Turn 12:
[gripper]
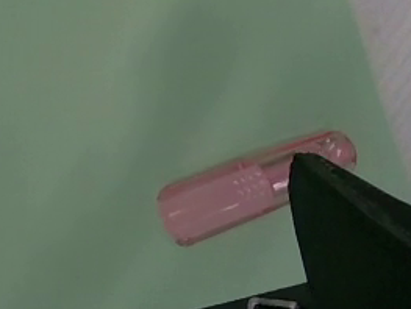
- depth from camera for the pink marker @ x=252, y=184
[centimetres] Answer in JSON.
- {"result_cm": 26.1}
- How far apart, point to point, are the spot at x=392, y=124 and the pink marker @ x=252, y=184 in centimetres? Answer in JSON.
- {"result_cm": 6.4}
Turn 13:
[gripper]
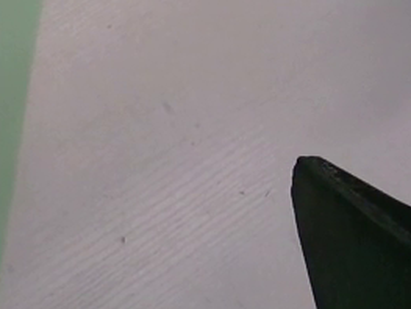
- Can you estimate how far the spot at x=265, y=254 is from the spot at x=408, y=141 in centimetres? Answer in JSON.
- {"result_cm": 12.7}
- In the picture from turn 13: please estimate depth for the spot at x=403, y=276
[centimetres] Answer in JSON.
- {"result_cm": 9.6}
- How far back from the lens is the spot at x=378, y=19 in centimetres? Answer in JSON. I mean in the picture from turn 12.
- {"result_cm": 25.7}
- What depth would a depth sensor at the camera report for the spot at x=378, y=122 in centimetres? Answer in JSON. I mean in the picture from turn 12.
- {"result_cm": 26.5}
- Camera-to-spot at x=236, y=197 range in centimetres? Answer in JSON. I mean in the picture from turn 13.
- {"result_cm": 36.5}
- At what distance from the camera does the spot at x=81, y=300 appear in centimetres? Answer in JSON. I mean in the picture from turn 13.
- {"result_cm": 32.7}
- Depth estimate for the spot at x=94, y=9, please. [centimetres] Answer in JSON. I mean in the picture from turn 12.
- {"result_cm": 26.5}
